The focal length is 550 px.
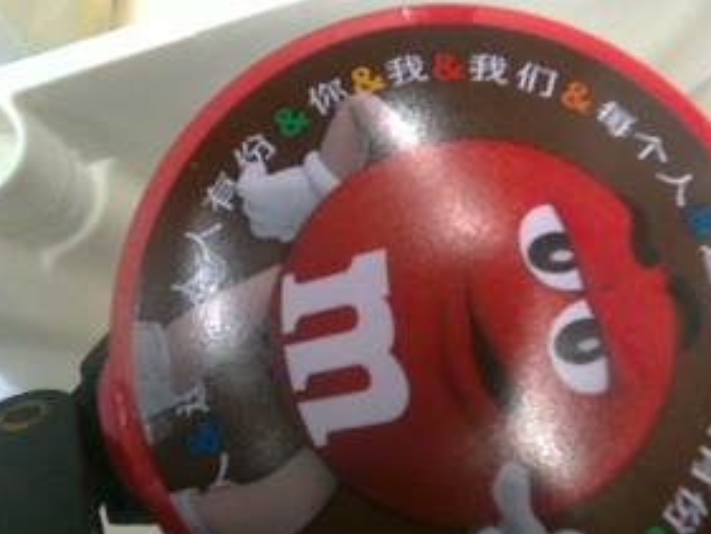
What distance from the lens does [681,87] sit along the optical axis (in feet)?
0.528

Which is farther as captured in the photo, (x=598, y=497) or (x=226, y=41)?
(x=226, y=41)

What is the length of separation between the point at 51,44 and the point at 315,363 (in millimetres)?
122

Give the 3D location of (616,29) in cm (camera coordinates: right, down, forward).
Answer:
(6.4, -5.9, 13.4)

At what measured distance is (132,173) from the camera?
10.9 centimetres

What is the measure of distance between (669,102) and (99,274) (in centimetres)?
10.0

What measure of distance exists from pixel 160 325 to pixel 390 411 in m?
0.020

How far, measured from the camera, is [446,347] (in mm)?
44

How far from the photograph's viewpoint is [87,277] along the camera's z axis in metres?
0.107

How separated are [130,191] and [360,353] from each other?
0.083 meters

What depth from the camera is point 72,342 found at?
0.104 meters

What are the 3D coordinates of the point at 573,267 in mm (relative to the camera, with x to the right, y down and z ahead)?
(18, 0, 45)

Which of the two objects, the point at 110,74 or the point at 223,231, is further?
the point at 110,74

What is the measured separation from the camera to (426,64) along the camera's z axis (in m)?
0.048

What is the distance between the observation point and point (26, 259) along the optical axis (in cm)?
9.2

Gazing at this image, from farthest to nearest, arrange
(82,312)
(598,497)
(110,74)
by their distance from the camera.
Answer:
1. (82,312)
2. (110,74)
3. (598,497)

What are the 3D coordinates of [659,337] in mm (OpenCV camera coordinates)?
(25, 6, 44)

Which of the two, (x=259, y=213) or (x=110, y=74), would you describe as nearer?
(x=259, y=213)

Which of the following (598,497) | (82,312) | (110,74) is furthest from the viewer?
(82,312)

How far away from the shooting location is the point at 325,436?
0.142ft

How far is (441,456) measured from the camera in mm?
43

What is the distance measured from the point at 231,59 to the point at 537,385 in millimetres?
74
